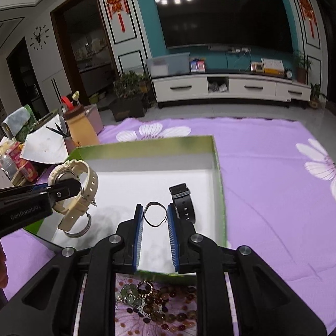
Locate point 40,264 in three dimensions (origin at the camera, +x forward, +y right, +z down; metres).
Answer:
(0.169, -0.217, 0.169)

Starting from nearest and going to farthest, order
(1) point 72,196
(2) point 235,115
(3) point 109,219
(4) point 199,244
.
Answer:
(4) point 199,244
(1) point 72,196
(3) point 109,219
(2) point 235,115

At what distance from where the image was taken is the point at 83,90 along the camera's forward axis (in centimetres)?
225.6

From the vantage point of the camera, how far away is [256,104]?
5.205 feet

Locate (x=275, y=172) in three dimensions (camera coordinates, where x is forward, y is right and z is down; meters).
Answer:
(0.256, 0.209, 0.008)

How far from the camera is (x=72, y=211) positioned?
13.0cm

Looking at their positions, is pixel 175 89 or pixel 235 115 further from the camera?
pixel 175 89

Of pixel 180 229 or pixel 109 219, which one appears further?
pixel 109 219

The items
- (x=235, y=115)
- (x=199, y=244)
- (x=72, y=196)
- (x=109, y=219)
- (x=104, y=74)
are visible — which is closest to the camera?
(x=199, y=244)

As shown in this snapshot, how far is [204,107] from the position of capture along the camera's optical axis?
1.680 metres

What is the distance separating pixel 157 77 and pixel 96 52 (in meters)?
2.822

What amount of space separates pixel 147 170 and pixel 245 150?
8.39 inches

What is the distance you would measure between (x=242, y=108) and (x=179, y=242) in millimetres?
1802

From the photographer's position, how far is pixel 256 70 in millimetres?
1449

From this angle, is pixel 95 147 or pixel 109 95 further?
pixel 109 95

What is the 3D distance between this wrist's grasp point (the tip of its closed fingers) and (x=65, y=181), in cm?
10.7

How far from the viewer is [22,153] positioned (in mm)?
286

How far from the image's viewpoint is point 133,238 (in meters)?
0.077

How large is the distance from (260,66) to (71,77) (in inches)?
107.93

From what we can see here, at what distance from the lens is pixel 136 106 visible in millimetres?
1647

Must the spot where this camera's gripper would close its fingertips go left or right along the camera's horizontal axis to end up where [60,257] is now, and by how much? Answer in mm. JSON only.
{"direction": "left", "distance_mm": 40}

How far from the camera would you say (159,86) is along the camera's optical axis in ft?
5.251

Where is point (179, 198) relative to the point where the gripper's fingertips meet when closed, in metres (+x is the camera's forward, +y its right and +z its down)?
(0.043, 0.021, -0.003)

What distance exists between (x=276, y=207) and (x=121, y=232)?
23.2 cm

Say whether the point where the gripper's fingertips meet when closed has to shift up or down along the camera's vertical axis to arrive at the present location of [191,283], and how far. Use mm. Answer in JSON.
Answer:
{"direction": "down", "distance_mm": 80}

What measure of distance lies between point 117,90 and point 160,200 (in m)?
1.920

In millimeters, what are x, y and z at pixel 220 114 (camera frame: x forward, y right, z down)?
(1498, 539, -545)
